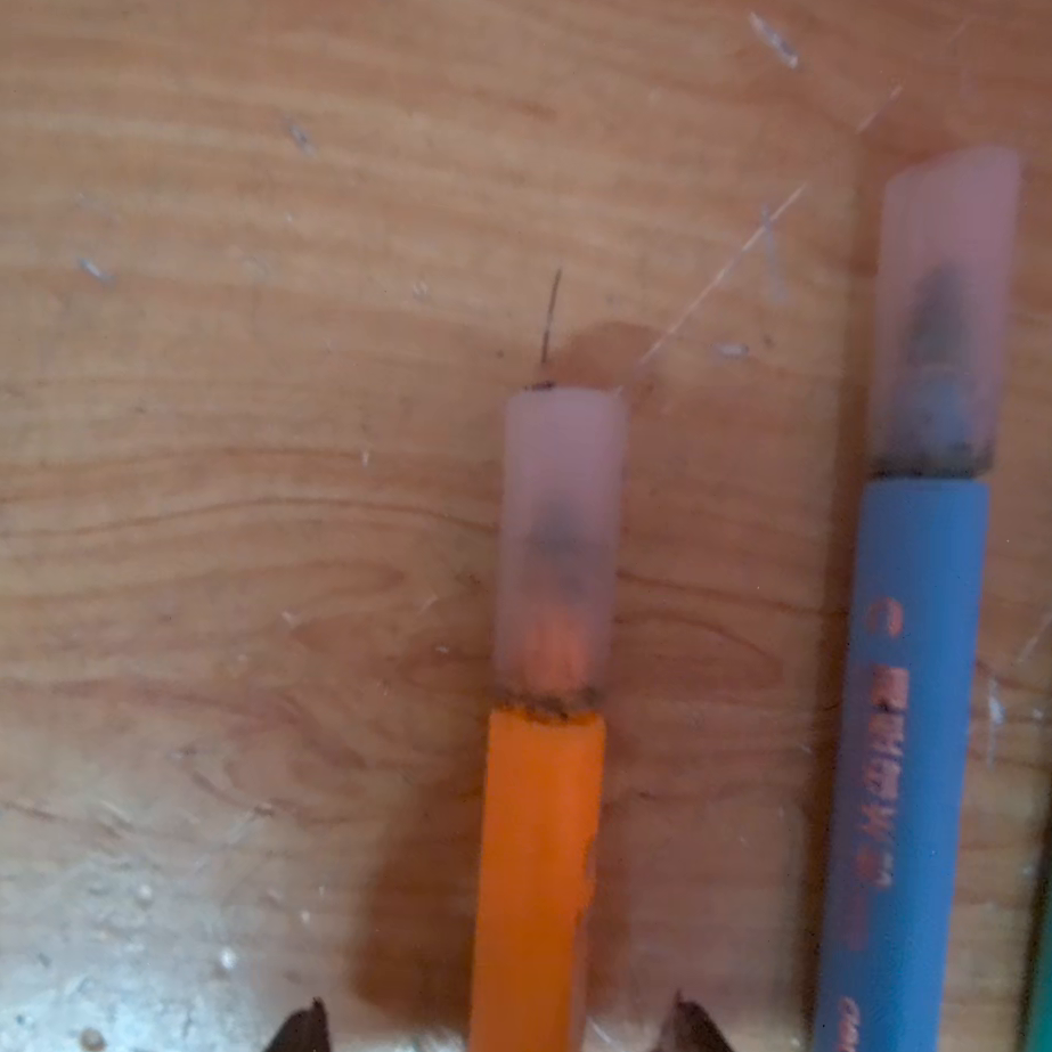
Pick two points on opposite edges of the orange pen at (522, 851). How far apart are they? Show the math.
Actual size ≈ 1.4 cm
Edge pixels: (481, 849), (591, 856)
Apparent size = sqrt((591 - 481)^2 + (856 - 849)^2) = 110 px
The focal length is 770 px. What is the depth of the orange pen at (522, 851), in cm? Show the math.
Depth = focal length * actual size / apparent size = 770 * 1.4 / 110 = 9.8 cm
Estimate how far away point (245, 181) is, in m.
0.10
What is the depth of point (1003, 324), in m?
0.10
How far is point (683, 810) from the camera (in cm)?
11.0
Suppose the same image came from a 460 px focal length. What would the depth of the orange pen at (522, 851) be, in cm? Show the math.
Depth = focal length * actual size / apparent size = 460 * 1.4 / 110 = 5.9 cm
